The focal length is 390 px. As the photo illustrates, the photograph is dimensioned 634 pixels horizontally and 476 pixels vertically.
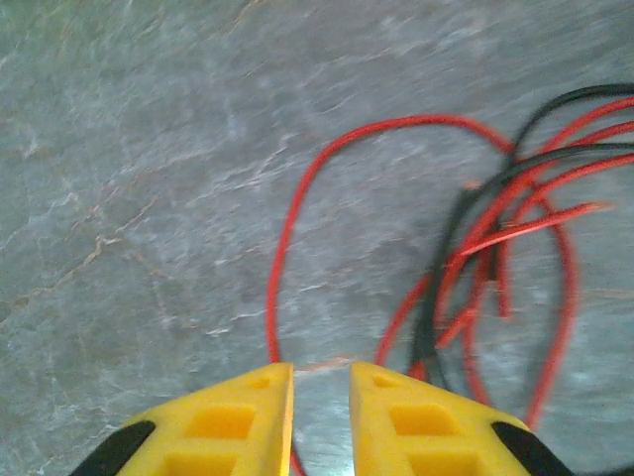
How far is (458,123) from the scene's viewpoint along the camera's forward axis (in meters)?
0.150

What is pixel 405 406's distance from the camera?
0.232 ft

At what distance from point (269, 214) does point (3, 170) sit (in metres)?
0.157

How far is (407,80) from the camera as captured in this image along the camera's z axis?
156 mm

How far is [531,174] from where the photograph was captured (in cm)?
13.6

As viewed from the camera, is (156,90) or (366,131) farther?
(156,90)

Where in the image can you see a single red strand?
[282, 249]

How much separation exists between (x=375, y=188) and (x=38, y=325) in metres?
0.186

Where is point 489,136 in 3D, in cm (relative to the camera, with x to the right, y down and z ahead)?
(6.4, -3.7, 14.6)

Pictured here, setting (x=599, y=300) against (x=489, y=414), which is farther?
(x=599, y=300)

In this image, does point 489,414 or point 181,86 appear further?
point 181,86

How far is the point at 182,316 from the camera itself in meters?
0.178

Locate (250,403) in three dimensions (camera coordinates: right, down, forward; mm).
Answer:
(-13, 31, 71)

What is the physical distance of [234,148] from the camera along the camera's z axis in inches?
6.85

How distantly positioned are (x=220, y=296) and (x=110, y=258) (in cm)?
6.2

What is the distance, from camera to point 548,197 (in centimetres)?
14.2

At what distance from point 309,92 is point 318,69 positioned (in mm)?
10

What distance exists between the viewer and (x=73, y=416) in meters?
0.192
